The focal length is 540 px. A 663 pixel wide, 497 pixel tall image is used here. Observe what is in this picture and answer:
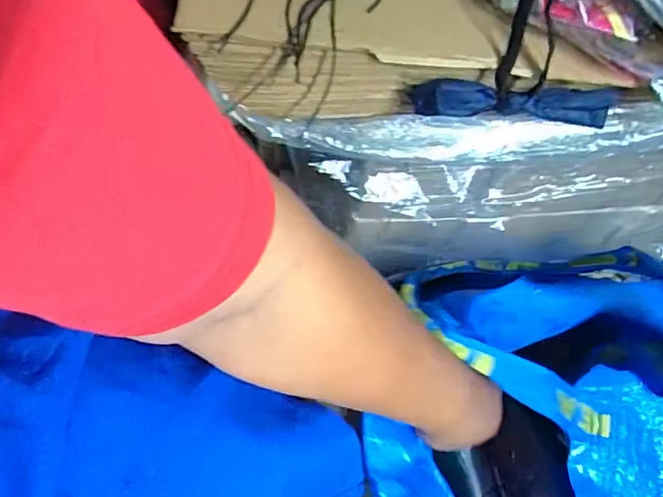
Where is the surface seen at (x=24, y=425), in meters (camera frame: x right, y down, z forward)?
(-0.133, 0.076, 0.233)

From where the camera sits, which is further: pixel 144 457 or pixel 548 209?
pixel 548 209

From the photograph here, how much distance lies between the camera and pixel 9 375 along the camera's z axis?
24.1 centimetres

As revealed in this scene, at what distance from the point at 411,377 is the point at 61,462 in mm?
171

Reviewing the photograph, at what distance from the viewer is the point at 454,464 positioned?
1.637 ft

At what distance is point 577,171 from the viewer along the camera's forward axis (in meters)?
0.355

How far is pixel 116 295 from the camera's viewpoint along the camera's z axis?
6.75 inches

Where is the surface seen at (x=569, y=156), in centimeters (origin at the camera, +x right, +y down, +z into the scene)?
(15.1, -5.8, 34.2)

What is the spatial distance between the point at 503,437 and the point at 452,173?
0.293 m

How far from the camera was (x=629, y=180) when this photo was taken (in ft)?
1.177

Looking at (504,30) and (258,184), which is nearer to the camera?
(258,184)

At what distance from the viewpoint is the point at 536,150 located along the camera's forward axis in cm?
33.9

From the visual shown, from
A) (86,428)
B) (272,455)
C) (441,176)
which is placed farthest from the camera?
(441,176)

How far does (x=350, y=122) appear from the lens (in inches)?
13.51

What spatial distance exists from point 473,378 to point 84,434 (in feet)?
0.815

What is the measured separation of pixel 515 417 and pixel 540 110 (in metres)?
0.323

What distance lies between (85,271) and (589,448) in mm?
421

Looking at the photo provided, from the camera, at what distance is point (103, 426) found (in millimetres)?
244

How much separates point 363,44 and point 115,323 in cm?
21.2

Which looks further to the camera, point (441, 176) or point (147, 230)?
point (441, 176)

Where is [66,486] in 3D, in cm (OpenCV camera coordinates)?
(-11.5, 10.3, 23.4)

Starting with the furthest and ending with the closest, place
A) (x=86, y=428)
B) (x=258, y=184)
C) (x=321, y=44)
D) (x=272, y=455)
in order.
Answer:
1. (x=321, y=44)
2. (x=272, y=455)
3. (x=86, y=428)
4. (x=258, y=184)

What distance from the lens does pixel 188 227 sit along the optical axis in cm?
17.7
